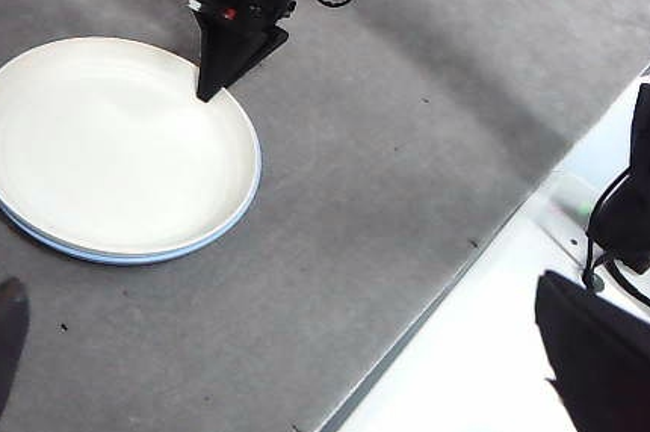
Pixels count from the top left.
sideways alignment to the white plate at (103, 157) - 5.5 in left
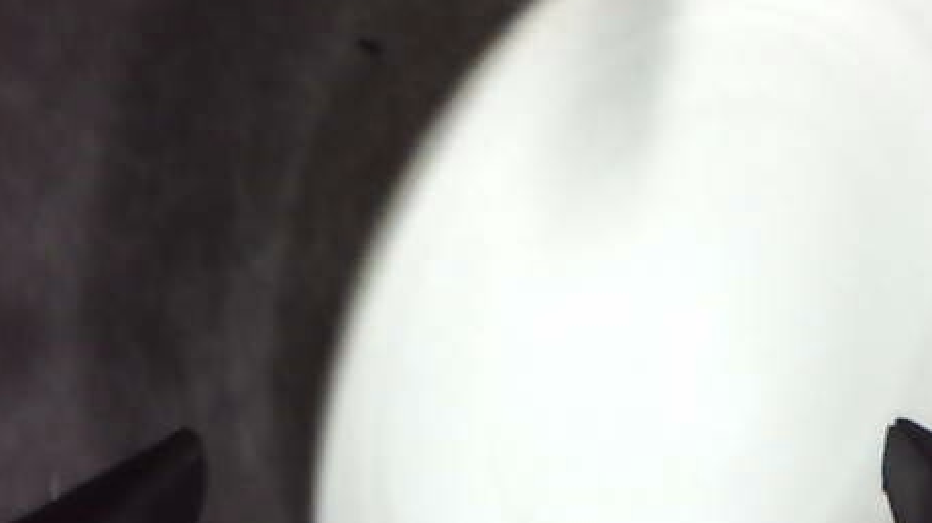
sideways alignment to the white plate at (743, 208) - 1.7 in right
